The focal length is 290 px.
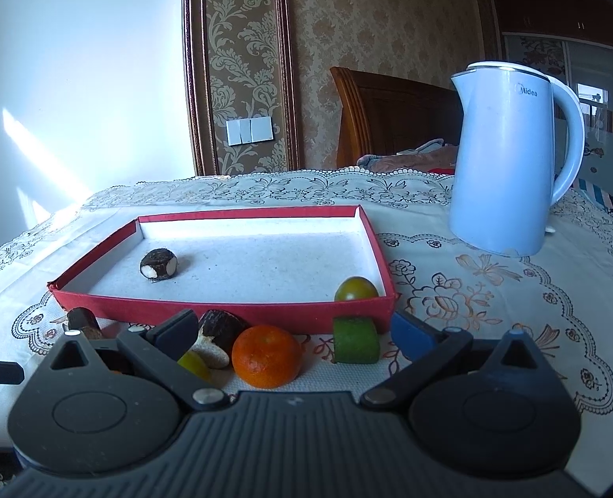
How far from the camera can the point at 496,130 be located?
26.8 cm

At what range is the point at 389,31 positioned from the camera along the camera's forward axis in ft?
4.059

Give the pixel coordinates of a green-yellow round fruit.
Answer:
(356, 288)

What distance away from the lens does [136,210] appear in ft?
1.672

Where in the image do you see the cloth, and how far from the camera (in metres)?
(460, 289), 0.250 metres

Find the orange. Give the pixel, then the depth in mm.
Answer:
(266,356), 164 mm

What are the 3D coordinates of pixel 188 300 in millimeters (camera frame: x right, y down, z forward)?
(-110, 49, 258)

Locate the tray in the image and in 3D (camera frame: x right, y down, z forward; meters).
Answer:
(224, 306), at (-0.058, 0.041, 0.200)

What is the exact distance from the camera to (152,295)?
0.263 metres

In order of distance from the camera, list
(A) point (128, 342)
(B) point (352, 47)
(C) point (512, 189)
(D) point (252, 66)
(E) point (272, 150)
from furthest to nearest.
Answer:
(B) point (352, 47) > (E) point (272, 150) > (D) point (252, 66) > (C) point (512, 189) > (A) point (128, 342)

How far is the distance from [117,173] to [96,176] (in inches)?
3.24

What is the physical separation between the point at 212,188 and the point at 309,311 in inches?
19.67

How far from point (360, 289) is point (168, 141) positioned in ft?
2.954

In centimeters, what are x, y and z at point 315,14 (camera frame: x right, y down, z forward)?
(5.1, -101.9, 97.9)

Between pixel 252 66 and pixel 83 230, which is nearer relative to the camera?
pixel 83 230

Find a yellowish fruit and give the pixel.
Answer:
[193, 363]

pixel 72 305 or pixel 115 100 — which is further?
pixel 115 100

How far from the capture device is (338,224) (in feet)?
1.212

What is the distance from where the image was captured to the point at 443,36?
59.41 inches

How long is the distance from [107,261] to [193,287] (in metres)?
0.142

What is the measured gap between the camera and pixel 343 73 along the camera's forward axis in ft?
3.657

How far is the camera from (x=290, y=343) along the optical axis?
175mm

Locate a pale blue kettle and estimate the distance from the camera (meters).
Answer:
[507,160], 0.270 meters
